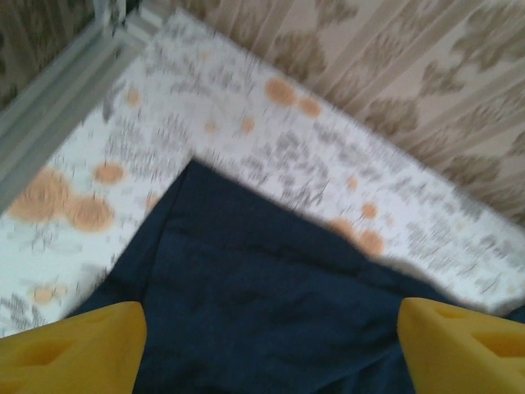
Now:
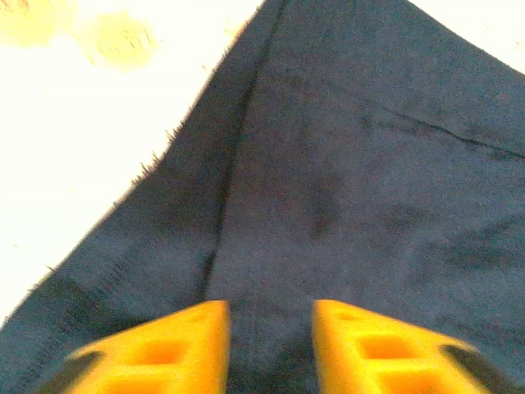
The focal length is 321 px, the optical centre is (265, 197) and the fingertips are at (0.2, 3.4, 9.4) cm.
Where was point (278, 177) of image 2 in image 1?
[175, 279]
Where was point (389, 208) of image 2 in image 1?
[237, 292]
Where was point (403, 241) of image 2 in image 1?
[246, 310]
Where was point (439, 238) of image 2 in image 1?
[267, 308]
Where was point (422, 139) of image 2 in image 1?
[254, 255]
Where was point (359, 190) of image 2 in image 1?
[221, 283]
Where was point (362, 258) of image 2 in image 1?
[222, 320]
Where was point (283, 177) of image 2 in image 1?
[178, 279]
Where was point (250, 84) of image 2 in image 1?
[160, 232]
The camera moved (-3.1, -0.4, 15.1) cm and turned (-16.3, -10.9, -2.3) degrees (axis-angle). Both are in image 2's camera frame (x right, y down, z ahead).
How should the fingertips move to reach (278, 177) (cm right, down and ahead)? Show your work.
In image 1: (175, 279)
Lens distortion: small
Without the rotation = (175, 279) rotated by (16.3, 10.9, 2.3) degrees = (239, 182)
Shift in x = 239 - 278 = -39 px
Pixels from centre = 239 - 265 = -26 px
Depth = (focal length * move right - pixels from centre * move ahead) / shift = (321 * (-3.1) - (-26) * 15.1) / (-39) = (-995.1 - (-392.6)) / (-39) = -602.5 / (-39) = 15.4 cm
Right of the camera = (x - centre x) * depth / focal length = (278 - 265) * 15.4 / 321 = 0.6 cm
Down from the camera = (y - centre y) * depth / focal length = (177 - 197) * 15.4 / 321 = -1.0 cm
Offset = (right, down, depth) - fingertips = (0.6, -1.0, 15.4) - (0.2, 3.4, 9.4) = (0.4, -4.4, 6.0) cm
If I closed now, would that point be between the fingertips? no
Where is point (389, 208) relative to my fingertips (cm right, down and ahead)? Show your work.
In image 1: (237, 292)
Lens distortion: small
Without the rotation = (237, 292) rotated by (16.3, 10.9, 2.3) degrees = (297, 198)
Shift in x = 297 - 389 = -92 px
Pixels from centre = 297 - 265 = 32 px
Depth = (focal length * move right - pixels from centre * move ahead) / shift = (321 * (-3.1) - 32 * 15.1) / (-92) = (-995.1 - 483.2) / (-92) = -1478.3 / (-92) = 16.1 cm
Right of the camera = (x - centre x) * depth / focal length = (389 - 265) * 16.1 / 321 = 6.2 cm
Down from the camera = (y - centre y) * depth / focal length = (208 - 197) * 16.1 / 321 = 0.6 cm
Offset = (right, down, depth) - fingertips = (6.2, 0.6, 16.1) - (0.2, 3.4, 9.4) = (6.0, -2.8, 6.7) cm
If I closed now, would that point be between the fingertips? no
